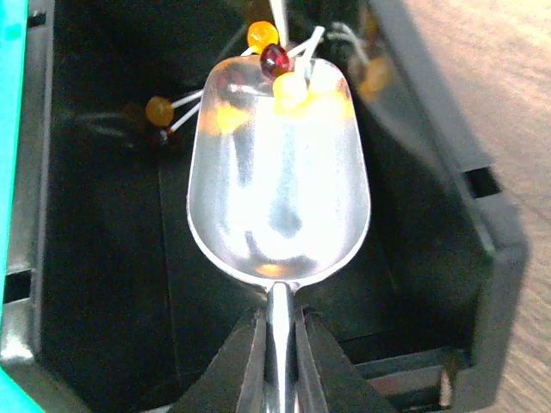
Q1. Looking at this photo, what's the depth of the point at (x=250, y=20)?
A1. About 16.6cm.

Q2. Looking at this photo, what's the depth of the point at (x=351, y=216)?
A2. About 11.0cm.

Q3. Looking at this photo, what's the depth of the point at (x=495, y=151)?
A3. About 16.1cm.

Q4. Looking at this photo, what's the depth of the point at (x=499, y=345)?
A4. About 8.7cm.

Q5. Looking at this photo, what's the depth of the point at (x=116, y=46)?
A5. About 15.6cm.

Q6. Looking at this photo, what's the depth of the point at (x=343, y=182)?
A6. About 11.9cm.

